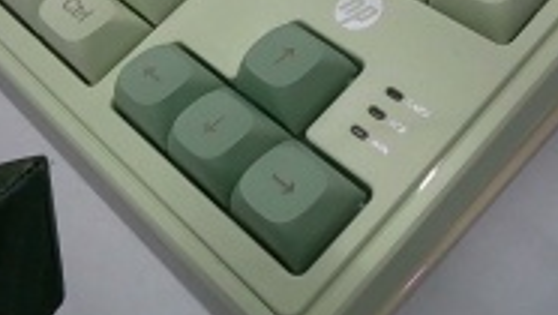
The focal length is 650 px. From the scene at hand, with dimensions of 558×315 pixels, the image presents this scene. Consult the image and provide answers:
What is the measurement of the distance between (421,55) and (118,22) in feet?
0.21

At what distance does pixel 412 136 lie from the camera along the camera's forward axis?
0.378 ft

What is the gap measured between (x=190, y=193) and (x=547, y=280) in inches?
2.70

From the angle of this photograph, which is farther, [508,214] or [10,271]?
[508,214]

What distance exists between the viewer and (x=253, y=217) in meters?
0.11

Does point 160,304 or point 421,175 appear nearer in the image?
point 421,175

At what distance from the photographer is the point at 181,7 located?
0.473 feet

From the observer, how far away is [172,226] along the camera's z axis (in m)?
0.12

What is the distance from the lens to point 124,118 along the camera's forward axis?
5.34 inches

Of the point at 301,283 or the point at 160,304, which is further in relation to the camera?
the point at 160,304

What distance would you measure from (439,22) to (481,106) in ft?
0.07

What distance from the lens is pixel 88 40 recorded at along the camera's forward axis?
0.14m

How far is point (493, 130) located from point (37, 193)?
0.07m

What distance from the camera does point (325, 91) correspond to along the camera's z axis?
0.12 meters

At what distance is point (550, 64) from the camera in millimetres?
115

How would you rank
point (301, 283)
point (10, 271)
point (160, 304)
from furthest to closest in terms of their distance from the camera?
point (160, 304)
point (301, 283)
point (10, 271)

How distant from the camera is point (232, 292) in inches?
4.45

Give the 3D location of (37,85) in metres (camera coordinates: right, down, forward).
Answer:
(-0.053, -0.016, 0.146)

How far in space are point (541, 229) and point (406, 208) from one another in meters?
0.03

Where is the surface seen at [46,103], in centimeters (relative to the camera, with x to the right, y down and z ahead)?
(-5.0, -1.2, 14.3)

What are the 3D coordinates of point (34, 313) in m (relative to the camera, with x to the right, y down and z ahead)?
(-0.031, 0.020, 0.087)

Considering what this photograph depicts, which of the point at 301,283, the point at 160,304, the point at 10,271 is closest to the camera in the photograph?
the point at 10,271

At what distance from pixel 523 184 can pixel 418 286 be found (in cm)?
3.0
